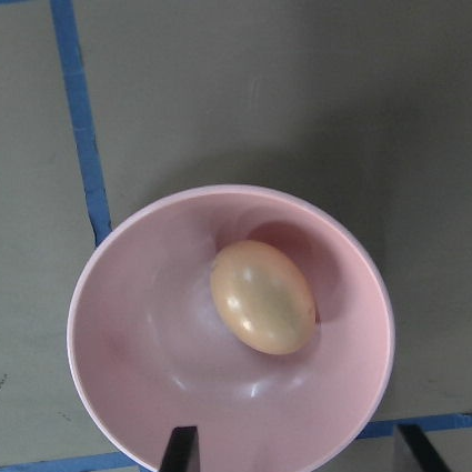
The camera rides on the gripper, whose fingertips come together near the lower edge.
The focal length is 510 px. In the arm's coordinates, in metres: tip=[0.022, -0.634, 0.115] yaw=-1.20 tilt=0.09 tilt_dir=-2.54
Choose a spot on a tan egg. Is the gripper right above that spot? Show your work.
Tan egg: at (262, 298)
Going straight down, the gripper lands at: (278, 358)
Error right in the image ≈ -0.007 m
Error up in the image ≈ 0.029 m
Image right, in the arm's axes = (cos(yaw), sin(yaw)) = (cos(-1.20), sin(-1.20)) = (0.362, -0.932)
Image up, in the arm's axes = (-sin(yaw), cos(yaw)) = (0.932, 0.362)
Move = error right × image right + error up × image up = -0.007 × (0.362, -0.932) + 0.029 × (0.932, 0.362) = (0.024, 0.017) m
New position = tip + move = (0.022, -0.634) + (0.024, 0.017) = (0.046, -0.617) m
Length of the move = √(0.024² + 0.017²) = 0.029 m
Lined up (within 0.02 m)? 0.029 ≥ 0.02, so no
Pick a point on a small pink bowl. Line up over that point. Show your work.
Small pink bowl: at (90, 334)
Going straight down, the gripper lands at: (278, 358)
Error right in the image ≈ -0.081 m
Error up in the image ≈ 0.018 m
Image right, in the arm's axes = (cos(yaw), sin(yaw)) = (cos(-1.20), sin(-1.20)) = (0.362, -0.932)
Image up, in the arm's axes = (-sin(yaw), cos(yaw)) = (0.932, 0.362)
Move = error right × image right + error up × image up = -0.081 × (0.362, -0.932) + 0.018 × (0.932, 0.362) = (-0.013, 0.082) m
New position = tip + move = (0.022, -0.634) + (-0.013, 0.082) = (0.009, -0.552) m
Length of the move = √((-0.013)² + 0.082²) = 0.083 m
Lined up before the move (within 0.02 m)? 0.083 ≥ 0.02, so no
